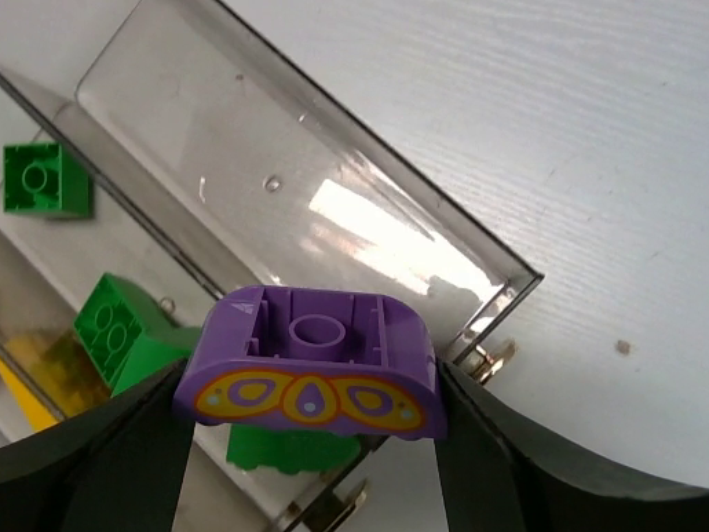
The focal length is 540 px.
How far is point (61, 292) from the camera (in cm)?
27.4
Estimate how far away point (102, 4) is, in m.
0.257
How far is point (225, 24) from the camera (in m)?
0.251
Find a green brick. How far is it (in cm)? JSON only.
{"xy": [44, 181], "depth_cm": 24.6}
